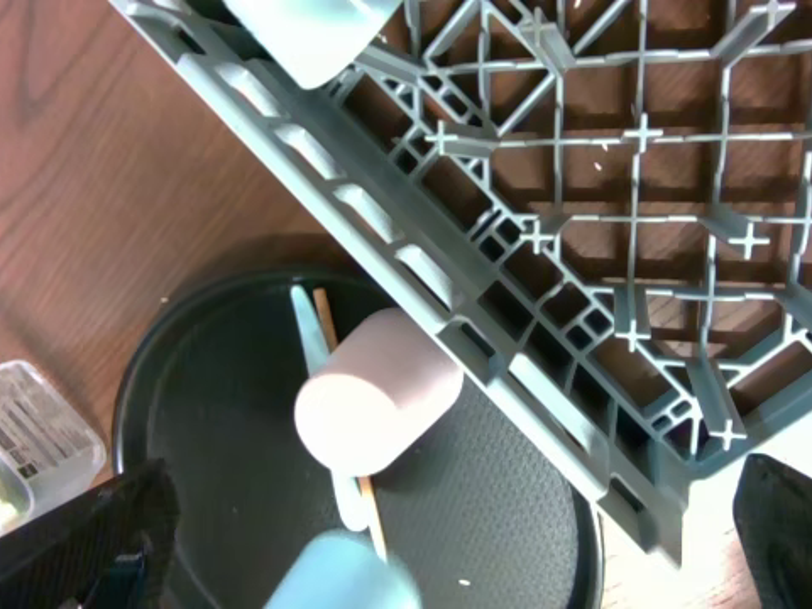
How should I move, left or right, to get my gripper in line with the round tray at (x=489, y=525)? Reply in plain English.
Relative to the gripper, the round tray at (x=489, y=525) is on the right.
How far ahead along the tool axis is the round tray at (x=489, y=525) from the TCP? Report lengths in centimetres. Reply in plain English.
Measured along the approach axis, the fingertips are short of the round tray at (x=489, y=525) by 19.3 centimetres.
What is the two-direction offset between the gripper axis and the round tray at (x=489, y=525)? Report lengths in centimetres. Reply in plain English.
To center the round tray at (x=489, y=525) on the tool axis, the gripper moves 2.0 centimetres to the right and 20.9 centimetres down.
